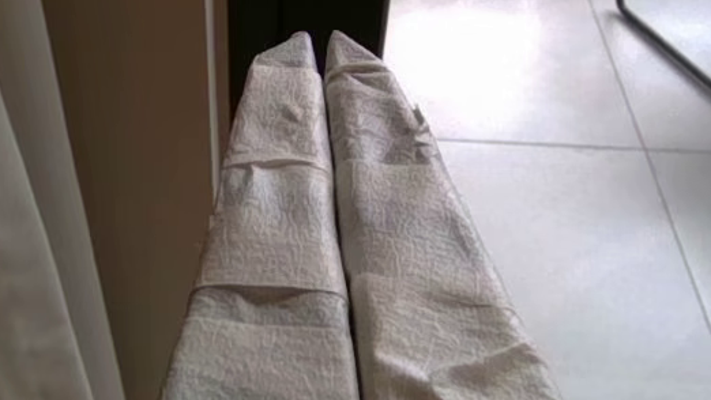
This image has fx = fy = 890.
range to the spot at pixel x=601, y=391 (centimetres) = 136.2
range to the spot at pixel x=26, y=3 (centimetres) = 43.8
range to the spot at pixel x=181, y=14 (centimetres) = 51.6
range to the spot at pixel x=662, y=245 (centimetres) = 155.2
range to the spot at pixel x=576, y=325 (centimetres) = 143.3
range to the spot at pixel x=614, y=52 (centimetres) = 184.9
